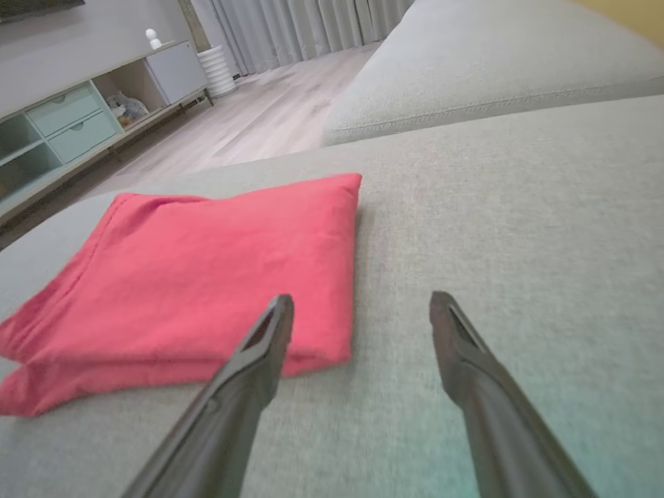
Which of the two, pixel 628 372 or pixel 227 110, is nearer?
pixel 628 372

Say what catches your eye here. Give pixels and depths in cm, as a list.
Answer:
- garment [189,270]: 19.3 cm

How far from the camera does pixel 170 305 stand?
0.185 m

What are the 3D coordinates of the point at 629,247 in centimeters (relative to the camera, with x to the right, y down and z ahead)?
(14.3, -0.1, 15.2)

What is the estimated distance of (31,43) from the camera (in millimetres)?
2053

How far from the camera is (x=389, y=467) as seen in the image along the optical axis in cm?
11.7

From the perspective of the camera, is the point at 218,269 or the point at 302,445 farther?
the point at 218,269

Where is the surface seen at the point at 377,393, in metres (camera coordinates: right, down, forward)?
(0.019, 0.061, 0.139)

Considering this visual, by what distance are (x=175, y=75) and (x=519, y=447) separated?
3.041 m

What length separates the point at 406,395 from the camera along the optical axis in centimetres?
13.4

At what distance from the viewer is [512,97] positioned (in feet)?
1.527

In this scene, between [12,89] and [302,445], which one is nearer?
[302,445]

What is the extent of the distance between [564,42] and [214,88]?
309.1 cm

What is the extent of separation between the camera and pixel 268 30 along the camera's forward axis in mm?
3452

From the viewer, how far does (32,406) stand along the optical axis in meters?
0.196

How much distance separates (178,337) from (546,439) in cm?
16.1

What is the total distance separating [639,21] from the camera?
0.577 metres

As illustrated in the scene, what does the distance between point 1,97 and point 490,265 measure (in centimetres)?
266.0
